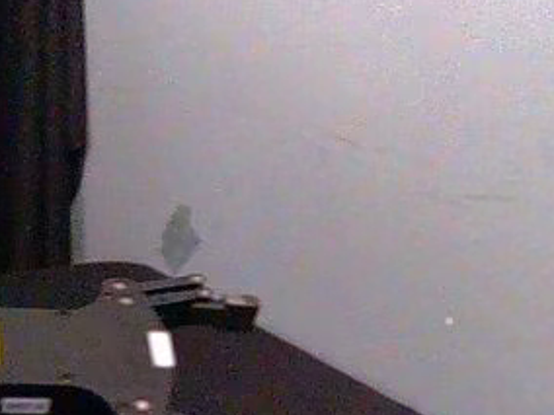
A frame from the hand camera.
depth of the surface at (406, 127)
approximately 564 mm
Please tell me the depth of the surface at (145, 269) as seen from the camera.
approximately 821 mm
the camera and the surface at (527, 36) more than 1000 mm apart?
no
Compared with the surface at (357, 53), is the surface at (186, 84) farther from the camera?
yes
Of the surface at (545, 240) and the surface at (96, 57), which lies nearer to the camera?
the surface at (545, 240)
How much is the distance from the surface at (186, 84) to the surface at (406, 127)?
approximately 274 mm
